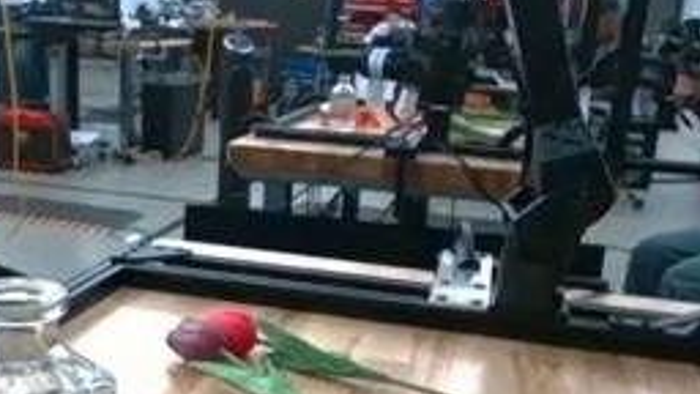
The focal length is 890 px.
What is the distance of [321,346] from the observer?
0.70m

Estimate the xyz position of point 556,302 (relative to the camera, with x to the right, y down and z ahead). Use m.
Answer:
(0.171, 0.090, 0.754)

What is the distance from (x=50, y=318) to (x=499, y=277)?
1.538 ft

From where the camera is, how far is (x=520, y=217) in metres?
0.74

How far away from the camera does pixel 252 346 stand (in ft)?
2.20

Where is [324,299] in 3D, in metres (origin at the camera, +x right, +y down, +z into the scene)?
(-0.024, 0.092, 0.785)

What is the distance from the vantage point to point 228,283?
2.634 feet

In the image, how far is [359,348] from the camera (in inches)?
27.56

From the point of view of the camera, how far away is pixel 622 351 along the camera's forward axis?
73.8 centimetres

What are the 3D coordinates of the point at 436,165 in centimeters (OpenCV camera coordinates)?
(16.4, -5.7, 178.0)

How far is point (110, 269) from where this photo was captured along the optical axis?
31.56 inches

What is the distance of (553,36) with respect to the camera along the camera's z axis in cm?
71.8

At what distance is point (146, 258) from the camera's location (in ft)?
2.76
